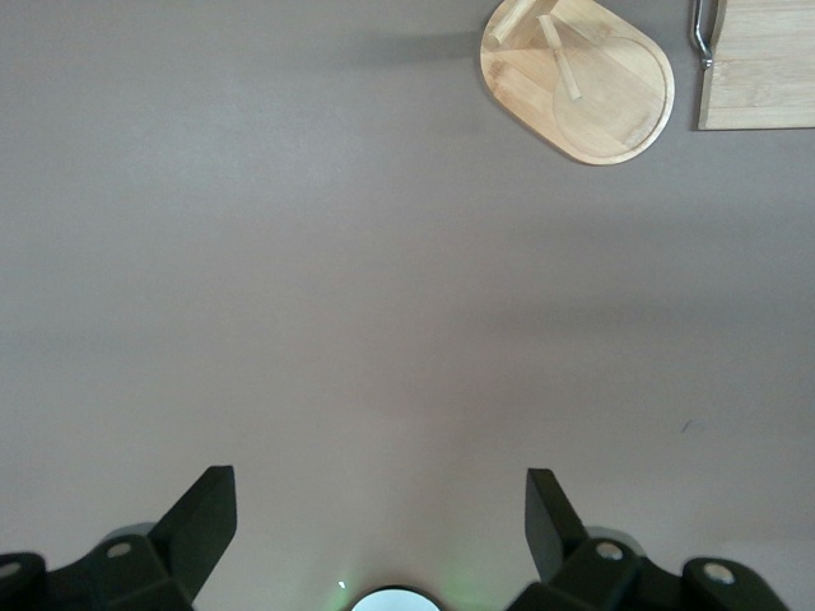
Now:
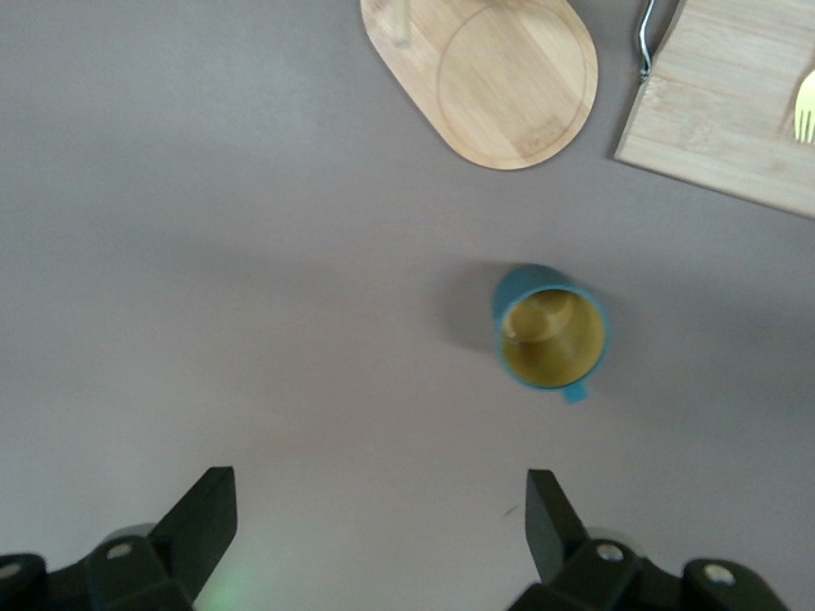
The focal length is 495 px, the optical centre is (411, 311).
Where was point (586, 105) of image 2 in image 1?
[669, 97]
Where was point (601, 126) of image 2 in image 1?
[682, 109]
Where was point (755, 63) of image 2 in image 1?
[791, 29]
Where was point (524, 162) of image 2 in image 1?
[632, 152]
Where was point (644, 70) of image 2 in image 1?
[707, 59]
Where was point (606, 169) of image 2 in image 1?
[695, 139]
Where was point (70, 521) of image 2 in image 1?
[324, 551]
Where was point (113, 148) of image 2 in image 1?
[309, 236]
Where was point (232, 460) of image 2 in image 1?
[451, 456]
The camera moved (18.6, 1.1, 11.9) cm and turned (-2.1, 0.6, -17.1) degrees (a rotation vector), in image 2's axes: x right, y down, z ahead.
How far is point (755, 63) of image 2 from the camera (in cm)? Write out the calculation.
Same point in image 1: (791, 29)
Lens distortion: small
Corrected for the turn = (791, 29) rotated by (2.1, -0.6, 17.1) degrees = (858, 133)
Shift in x = 858 - 755 = 103 px
Pixels from centre = 858 - 411 = 447 px
Depth = (focal length × move right - pixels from centre × move ahead) / shift = (495 × 18.6 - 447 × 11.9) / 103 = (9207 - 5319.3) / 103 = 3887.7 / 103 = 37.7 cm
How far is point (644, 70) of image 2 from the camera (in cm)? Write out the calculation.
Same point in image 1: (707, 59)
Lens distortion: small
Corrected for the turn = (707, 59) rotated by (2.1, -0.6, 17.1) degrees = (769, 137)
Shift in x = 769 - 644 = 125 px
Pixels from centre = 769 - 411 = 358 px
Depth = (focal length × move right - pixels from centre × move ahead) / shift = (495 × 18.6 - 358 × 11.9) / 125 = (9207 - 4260.2) / 125 = 4946.8 / 125 = 39.6 cm
